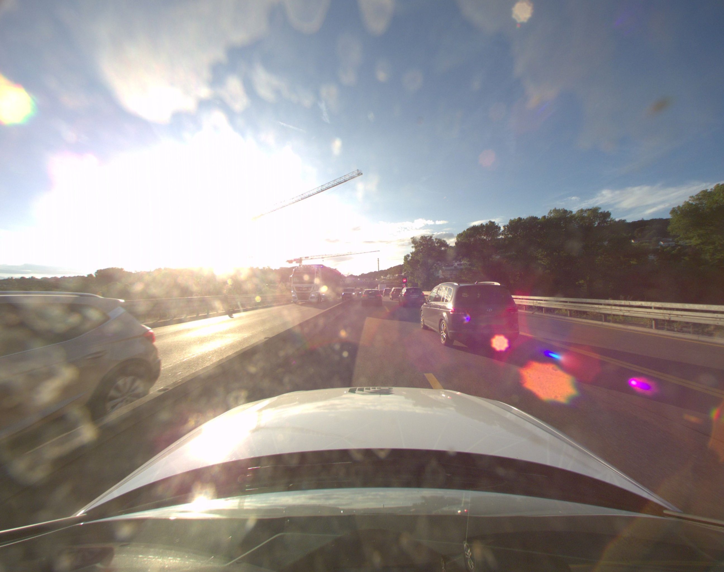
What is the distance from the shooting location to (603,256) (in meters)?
70.1

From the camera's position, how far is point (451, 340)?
243 inches

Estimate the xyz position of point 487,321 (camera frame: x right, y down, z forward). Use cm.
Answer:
(261, 80, 589)

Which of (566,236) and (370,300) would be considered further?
(566,236)

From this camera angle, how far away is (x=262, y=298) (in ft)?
87.5

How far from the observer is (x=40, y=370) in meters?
2.24

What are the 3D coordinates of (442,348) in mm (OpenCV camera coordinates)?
(1728, 1464, 6241)

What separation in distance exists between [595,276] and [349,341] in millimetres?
92583

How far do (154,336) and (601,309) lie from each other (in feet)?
48.3

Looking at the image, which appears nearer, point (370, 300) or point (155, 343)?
point (155, 343)

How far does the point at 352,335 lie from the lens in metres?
8.71

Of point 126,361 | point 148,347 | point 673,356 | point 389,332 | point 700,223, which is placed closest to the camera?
point 126,361

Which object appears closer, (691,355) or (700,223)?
(691,355)

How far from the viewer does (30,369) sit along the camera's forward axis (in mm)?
2174

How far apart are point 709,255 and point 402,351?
362 ft

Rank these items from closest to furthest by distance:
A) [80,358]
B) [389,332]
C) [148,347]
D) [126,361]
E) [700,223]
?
[80,358] → [126,361] → [148,347] → [389,332] → [700,223]

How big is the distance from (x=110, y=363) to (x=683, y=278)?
90.6 m

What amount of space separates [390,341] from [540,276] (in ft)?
271

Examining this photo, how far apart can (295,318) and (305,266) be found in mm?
17166

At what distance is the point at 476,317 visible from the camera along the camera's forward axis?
5854 millimetres

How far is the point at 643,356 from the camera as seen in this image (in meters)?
5.67

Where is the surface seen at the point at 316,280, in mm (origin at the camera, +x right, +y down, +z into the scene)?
(-5011, -399, 26819)

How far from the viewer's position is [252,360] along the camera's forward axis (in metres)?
4.14
